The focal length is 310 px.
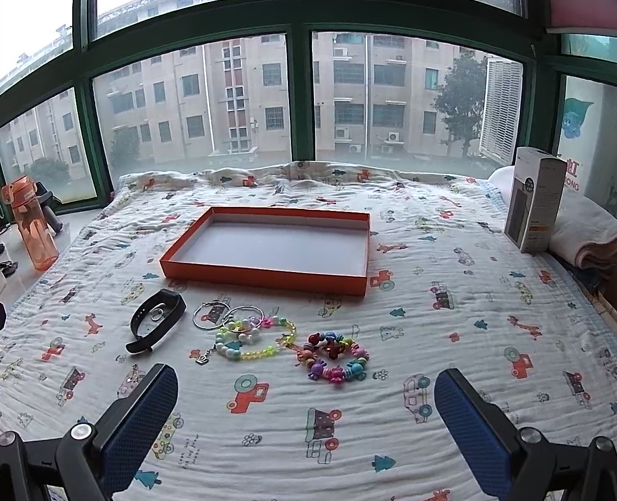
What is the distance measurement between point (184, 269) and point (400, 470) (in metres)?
0.369

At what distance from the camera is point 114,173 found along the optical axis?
0.782 metres

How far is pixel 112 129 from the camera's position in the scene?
2.326 ft

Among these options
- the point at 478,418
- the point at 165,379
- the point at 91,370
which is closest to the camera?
the point at 478,418

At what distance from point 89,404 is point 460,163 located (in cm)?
91.0

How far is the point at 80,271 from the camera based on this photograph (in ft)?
1.507

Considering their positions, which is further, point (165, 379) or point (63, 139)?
point (63, 139)

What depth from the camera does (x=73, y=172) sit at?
76.8cm

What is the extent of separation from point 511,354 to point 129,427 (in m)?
0.358

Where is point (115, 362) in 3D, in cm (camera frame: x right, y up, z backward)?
(-22.5, -12.6, -29.0)

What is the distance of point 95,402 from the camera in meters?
0.239

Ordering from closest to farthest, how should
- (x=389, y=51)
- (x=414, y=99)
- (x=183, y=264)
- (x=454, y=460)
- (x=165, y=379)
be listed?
(x=165, y=379)
(x=454, y=460)
(x=183, y=264)
(x=389, y=51)
(x=414, y=99)

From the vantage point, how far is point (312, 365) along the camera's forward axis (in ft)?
0.931

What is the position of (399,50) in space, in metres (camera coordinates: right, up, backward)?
(0.213, 0.480, -0.598)

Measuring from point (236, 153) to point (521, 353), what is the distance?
743mm

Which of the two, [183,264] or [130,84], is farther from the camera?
[130,84]

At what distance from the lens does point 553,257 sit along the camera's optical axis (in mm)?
440

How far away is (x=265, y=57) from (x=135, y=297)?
23.37 inches

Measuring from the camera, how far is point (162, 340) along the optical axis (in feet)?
1.064

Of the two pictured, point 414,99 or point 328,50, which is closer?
point 328,50

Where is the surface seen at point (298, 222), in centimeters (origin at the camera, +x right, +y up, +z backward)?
(-1.8, 5.0, -55.4)

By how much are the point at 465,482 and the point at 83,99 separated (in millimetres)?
1074

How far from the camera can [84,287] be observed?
1.371 ft
